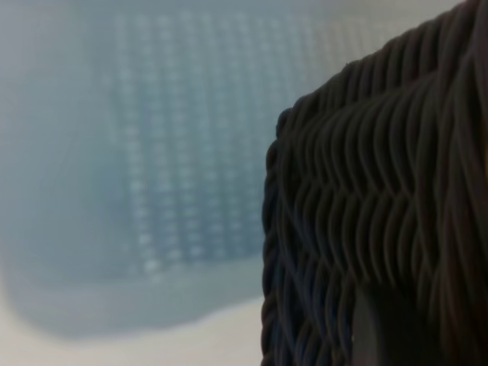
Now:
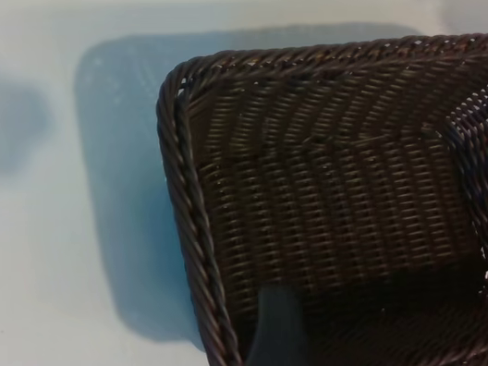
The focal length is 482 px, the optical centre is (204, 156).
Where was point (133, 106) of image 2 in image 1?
[197, 102]
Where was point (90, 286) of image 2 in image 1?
[101, 348]
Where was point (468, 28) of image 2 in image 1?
out of view
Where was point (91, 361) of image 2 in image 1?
out of view
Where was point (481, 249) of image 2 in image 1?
out of view
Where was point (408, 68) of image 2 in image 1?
out of view
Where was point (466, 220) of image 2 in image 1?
out of view
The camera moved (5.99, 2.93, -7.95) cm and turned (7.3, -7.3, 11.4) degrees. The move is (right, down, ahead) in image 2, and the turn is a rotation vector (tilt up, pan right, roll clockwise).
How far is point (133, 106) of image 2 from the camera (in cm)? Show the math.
In image 1: (197, 102)
Lens distortion: small
With the camera's turn undone = (197, 102) rotated by (-7.3, 7.3, -11.4) degrees = (254, 160)
Parallax in x = 254 − 133 = 121 px
Pixels from centre = 254 − 204 = 50 px
Depth = (focal length × move right − pixels from centre × move ahead) ÷ parallax = (482 × 5.99 − 50 × (-7.95)) ÷ 121 = (2887.18 − (-397.5)) ÷ 121 = 3284.68 ÷ 121 = 27.1 cm
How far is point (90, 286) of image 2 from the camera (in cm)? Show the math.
In image 1: (101, 348)
Lens distortion: small
With the camera's turn undone = (101, 348) rotated by (-7.3, 7.3, -11.4) degrees = (207, 431)
Parallax in y = 431 − 286 = 145 px
Pixels from centre = 431 − 156 = 275 px
Depth = (focal length × move down − pixels from centre × move ahead) ÷ parallax = (482 × 2.93 − 275 × (-7.95)) ÷ 145 = (1412.26 − (-2186.25)) ÷ 145 = 3598.51 ÷ 145 = 24.8 cm
